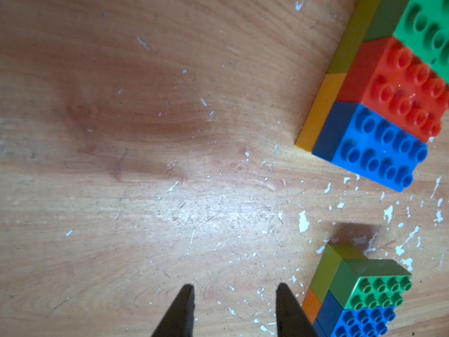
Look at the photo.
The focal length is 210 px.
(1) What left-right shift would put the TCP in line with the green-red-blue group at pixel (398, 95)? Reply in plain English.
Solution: 3.5 inches to the right, approximately.
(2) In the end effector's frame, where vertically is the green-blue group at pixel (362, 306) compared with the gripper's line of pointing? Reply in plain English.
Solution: Offset is 3.0 inches down.
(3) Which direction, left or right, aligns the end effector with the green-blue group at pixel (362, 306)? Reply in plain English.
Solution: Right, judging by the image.
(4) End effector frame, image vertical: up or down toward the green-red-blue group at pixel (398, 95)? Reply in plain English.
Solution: The answer is up.
